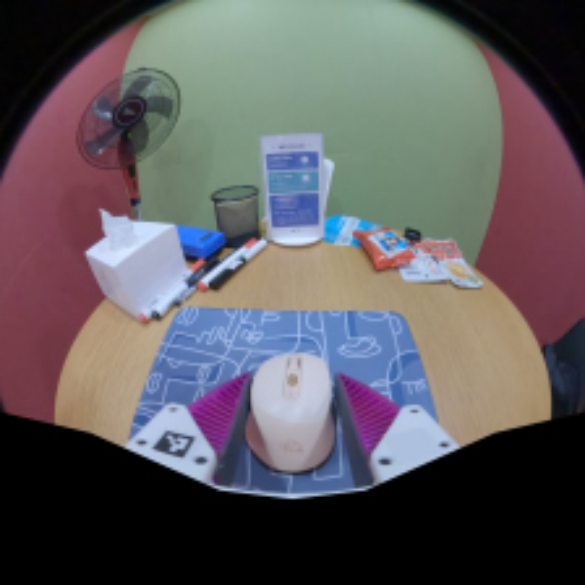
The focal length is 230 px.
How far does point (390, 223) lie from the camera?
3.925ft

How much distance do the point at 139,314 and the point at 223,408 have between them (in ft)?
0.79

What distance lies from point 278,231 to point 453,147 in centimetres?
122.9

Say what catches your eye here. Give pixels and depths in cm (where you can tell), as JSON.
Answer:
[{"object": "round wooden table", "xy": [458, 327], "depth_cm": 25.6}, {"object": "black mesh cup", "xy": [236, 210]}, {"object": "white tissue box", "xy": [131, 262], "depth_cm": 23.5}, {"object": "beige computer mouse", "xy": [291, 413]}, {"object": "small black fan", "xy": [126, 118]}, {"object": "blue-and-white box", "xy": [293, 191], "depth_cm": 36.3}]

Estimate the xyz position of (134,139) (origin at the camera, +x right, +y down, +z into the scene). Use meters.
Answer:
(-0.613, -0.588, 0.552)

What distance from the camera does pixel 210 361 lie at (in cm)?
22.4

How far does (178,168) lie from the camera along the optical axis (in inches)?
39.51

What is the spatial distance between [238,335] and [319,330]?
93mm

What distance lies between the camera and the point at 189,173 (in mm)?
1031

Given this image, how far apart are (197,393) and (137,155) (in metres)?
0.93

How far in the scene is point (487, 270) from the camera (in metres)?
1.16

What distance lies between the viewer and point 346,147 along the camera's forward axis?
0.94 metres

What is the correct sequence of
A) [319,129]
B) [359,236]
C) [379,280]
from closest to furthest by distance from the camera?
1. [379,280]
2. [359,236]
3. [319,129]

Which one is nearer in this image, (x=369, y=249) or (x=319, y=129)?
(x=369, y=249)

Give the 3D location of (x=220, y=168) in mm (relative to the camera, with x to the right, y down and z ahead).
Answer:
(-376, -642, 1024)

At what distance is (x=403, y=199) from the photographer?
3.583 ft

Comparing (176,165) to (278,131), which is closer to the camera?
(278,131)

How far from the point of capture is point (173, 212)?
1.18m
